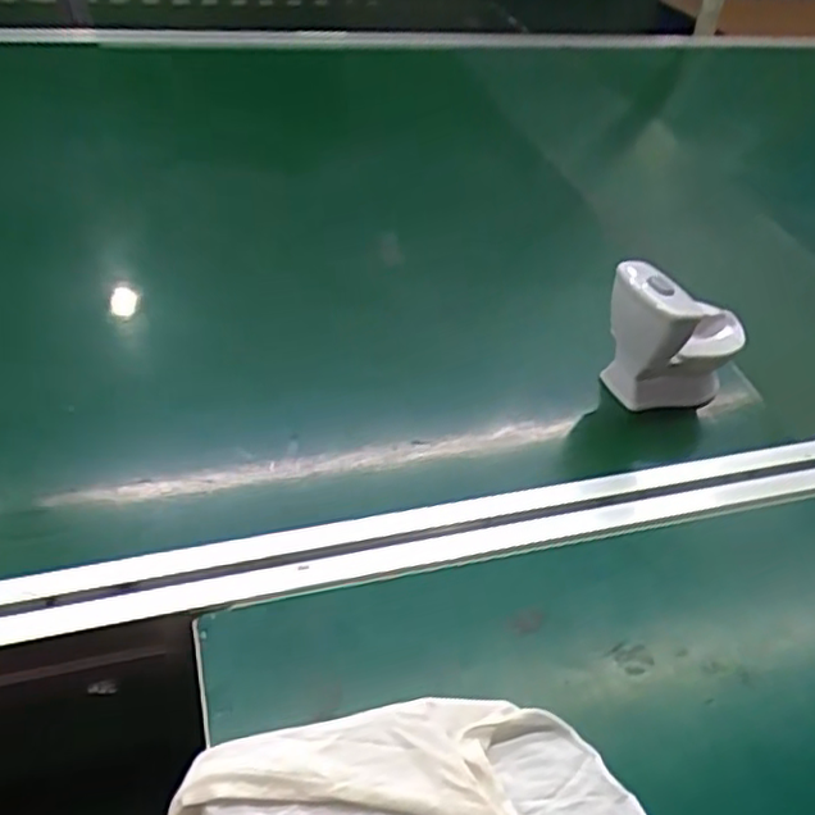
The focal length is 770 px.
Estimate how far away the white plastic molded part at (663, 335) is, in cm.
55.0
